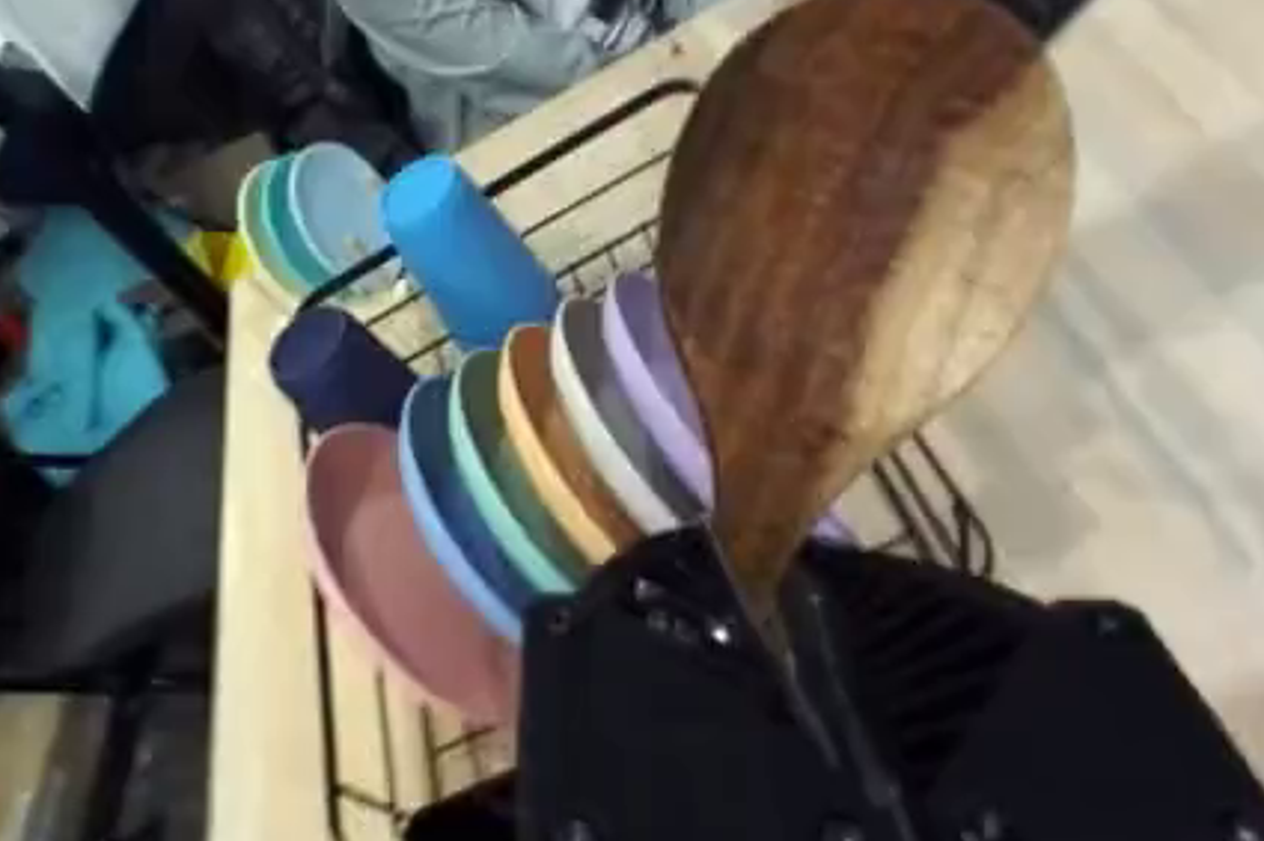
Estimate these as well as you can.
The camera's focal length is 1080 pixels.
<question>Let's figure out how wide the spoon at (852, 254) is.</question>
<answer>My estimate is 8.0 centimeters.</answer>
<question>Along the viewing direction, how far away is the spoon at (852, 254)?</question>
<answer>It's roughly 17.7 centimeters from the lens.</answer>
